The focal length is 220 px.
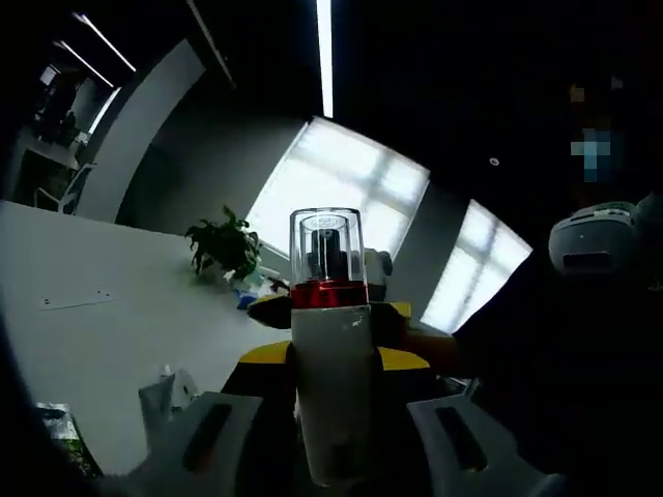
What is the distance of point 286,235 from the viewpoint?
254.4cm

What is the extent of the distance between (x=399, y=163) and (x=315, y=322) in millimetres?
2893

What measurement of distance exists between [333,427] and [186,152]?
3.630 m

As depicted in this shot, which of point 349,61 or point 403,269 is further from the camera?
point 403,269

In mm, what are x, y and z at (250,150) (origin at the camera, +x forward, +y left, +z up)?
(2548, 1140, 1299)

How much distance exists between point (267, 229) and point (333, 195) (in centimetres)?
88.6

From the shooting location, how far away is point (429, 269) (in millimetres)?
2504

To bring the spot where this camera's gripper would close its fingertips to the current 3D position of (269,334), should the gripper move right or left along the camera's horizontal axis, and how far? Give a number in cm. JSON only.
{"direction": "left", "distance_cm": 25.7}

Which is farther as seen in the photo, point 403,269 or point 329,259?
point 403,269

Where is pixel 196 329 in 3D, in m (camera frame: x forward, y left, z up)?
(0.527, 0.418, -0.243)

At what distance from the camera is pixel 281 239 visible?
2.541 meters

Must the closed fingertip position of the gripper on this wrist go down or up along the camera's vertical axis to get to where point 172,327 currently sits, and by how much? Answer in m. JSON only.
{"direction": "down", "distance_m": 0.170}

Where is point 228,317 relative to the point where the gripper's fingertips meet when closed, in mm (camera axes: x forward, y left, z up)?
(605, 404, -209)

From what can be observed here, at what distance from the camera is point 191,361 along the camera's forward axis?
39.0 centimetres

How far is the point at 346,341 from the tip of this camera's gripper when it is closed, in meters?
0.031

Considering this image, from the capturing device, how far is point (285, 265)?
2.472 metres

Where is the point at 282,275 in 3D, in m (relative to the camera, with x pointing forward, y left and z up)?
(2.462, 0.620, -0.315)

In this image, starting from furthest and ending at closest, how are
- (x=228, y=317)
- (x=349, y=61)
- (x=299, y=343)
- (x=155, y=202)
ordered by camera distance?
(x=155, y=202), (x=349, y=61), (x=228, y=317), (x=299, y=343)

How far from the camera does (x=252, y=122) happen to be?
257.5 cm

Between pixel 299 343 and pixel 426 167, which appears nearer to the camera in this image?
pixel 299 343

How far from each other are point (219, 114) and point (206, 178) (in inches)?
44.45

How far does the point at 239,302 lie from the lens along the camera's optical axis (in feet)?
2.776

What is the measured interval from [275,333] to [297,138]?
8.323ft

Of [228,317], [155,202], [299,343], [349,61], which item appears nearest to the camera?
[299,343]

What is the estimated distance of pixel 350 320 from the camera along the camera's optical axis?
9.7 centimetres

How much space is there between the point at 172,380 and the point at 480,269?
3197mm

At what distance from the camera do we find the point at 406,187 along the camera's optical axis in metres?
2.605
